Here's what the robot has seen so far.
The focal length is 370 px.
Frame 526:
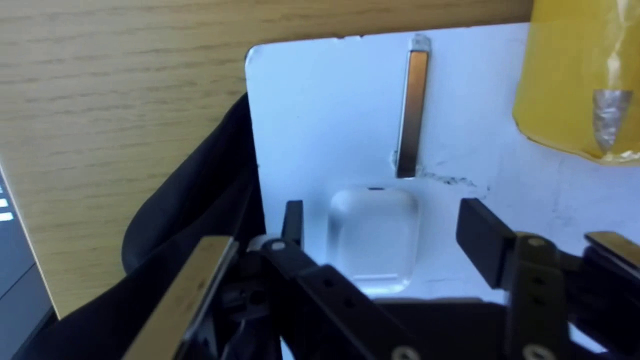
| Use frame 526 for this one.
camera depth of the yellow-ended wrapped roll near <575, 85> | 5.4 in |
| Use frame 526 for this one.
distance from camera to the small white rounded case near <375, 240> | 6.8 in |
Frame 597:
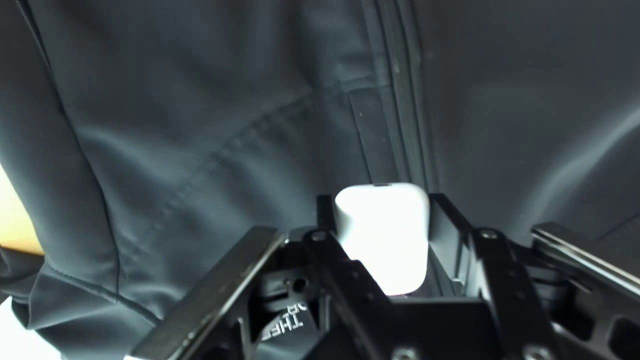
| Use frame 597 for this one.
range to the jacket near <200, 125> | 7.6 in |
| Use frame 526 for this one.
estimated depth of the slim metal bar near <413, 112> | 6.6 in |
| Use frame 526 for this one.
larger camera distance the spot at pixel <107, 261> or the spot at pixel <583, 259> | The spot at pixel <107, 261> |
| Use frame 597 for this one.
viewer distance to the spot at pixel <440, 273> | 9.8 in |
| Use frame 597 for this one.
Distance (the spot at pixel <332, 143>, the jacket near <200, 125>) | 2.8 in |
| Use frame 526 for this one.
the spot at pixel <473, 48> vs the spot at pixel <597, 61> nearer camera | The spot at pixel <597, 61> |
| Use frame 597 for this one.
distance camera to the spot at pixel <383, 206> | 6.0 in |
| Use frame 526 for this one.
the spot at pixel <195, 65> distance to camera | 6.3 in |
